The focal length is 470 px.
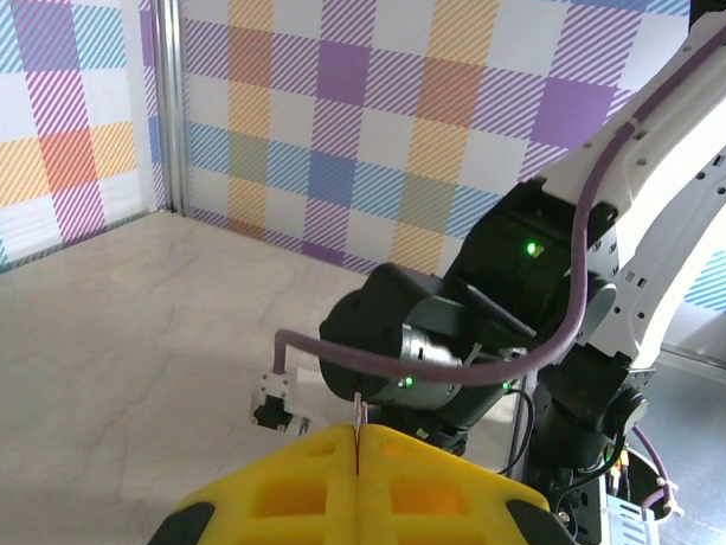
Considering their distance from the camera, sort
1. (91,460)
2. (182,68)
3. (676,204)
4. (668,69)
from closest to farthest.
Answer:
(668,69)
(676,204)
(91,460)
(182,68)

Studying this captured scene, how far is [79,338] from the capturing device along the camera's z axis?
0.55 m

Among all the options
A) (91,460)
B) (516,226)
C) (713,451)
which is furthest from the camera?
(713,451)

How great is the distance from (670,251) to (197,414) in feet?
1.49

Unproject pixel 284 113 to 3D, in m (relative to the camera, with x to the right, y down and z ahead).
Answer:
(-0.137, -0.279, 0.813)

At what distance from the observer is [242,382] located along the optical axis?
1.715ft

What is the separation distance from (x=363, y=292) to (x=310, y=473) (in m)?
0.17

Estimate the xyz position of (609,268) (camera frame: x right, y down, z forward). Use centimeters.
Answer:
(13.8, -0.2, 26.2)

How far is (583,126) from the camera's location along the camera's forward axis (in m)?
0.65

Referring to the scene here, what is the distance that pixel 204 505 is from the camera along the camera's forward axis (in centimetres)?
6.3

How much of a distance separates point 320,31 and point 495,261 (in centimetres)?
62.1

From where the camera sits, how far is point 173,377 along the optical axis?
51.3 centimetres

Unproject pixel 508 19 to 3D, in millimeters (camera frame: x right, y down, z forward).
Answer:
(196, -340, 627)

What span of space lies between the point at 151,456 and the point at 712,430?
0.63 m

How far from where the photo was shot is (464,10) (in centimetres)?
64.2

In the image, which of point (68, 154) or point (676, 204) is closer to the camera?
point (676, 204)

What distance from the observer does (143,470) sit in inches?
16.05

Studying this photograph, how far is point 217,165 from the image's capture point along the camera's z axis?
909 millimetres

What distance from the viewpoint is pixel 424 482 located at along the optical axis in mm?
72

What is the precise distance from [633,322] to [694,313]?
1.300ft

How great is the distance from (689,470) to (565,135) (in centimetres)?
44.1

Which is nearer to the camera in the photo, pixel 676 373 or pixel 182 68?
pixel 676 373
